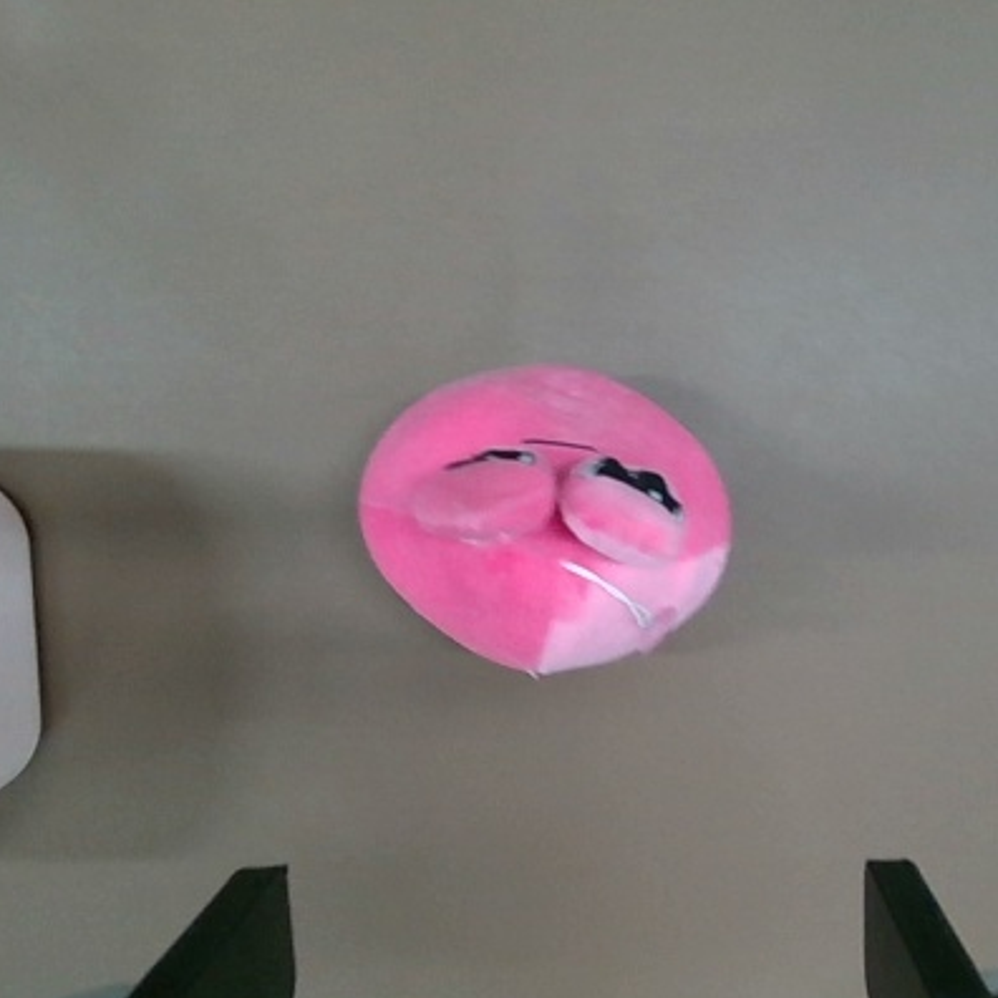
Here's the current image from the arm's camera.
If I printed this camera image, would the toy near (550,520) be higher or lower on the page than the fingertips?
The toy near (550,520) is higher in the camera image.
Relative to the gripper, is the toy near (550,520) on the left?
yes
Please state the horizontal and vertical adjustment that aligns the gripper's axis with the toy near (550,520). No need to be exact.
You'd move 3 centimetres to the left and 3 centimetres up.
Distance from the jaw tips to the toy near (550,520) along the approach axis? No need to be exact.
25 centimetres or so.
